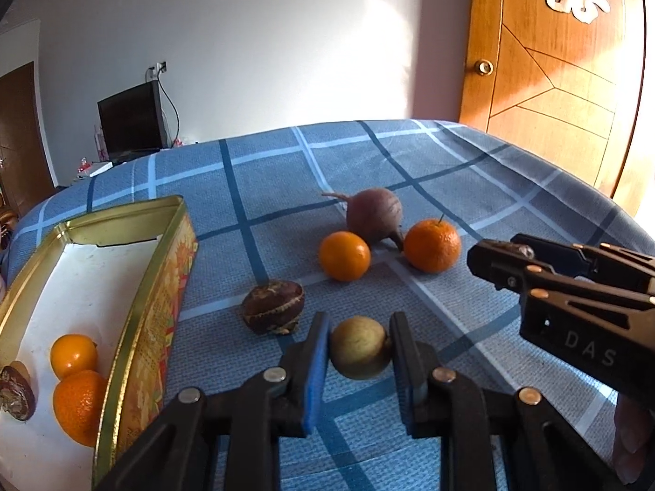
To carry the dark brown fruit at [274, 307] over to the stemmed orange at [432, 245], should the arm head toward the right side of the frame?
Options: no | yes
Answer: yes
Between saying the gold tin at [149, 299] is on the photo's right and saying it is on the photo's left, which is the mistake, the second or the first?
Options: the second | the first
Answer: the first
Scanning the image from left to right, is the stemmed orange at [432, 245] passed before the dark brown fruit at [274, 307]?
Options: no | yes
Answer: no
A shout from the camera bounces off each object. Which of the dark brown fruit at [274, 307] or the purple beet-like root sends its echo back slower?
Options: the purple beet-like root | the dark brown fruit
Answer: the purple beet-like root
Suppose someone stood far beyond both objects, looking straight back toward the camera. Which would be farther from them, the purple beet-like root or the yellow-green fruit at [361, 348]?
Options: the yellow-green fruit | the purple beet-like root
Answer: the yellow-green fruit
